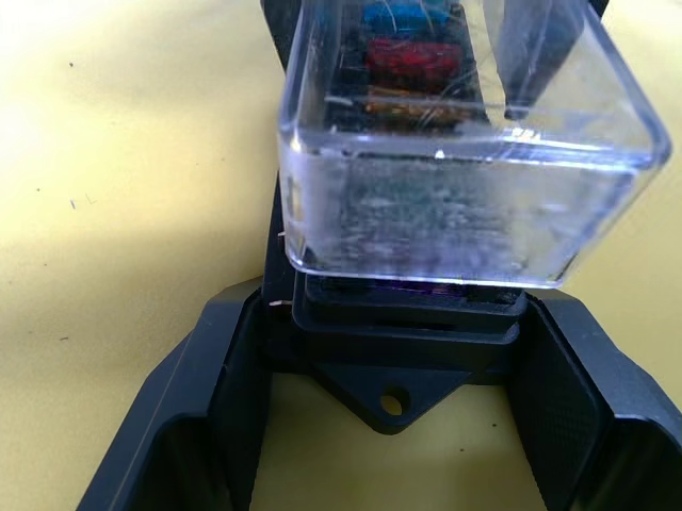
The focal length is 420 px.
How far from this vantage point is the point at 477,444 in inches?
3.35

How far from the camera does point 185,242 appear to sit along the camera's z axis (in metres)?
0.106

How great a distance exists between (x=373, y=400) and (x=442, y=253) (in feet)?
0.107

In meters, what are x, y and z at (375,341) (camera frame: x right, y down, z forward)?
(0.006, 0.015, 0.074)

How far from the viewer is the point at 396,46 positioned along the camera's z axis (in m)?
0.076

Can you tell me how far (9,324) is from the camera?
0.304ft

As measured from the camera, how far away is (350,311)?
0.071 m

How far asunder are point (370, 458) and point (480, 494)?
2.2cm

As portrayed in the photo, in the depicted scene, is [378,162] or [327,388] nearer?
[378,162]

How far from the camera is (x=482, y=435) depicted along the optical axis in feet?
0.281

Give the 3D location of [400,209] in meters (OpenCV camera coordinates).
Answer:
(0.008, -0.006, 0.057)

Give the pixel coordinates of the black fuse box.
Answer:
(406, 320)

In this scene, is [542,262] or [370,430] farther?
[370,430]

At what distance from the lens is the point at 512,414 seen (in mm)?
83

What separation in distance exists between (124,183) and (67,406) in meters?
0.060

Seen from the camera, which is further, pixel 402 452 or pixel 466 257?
pixel 402 452

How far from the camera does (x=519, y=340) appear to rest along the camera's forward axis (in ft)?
0.259

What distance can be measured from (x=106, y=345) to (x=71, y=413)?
15 mm
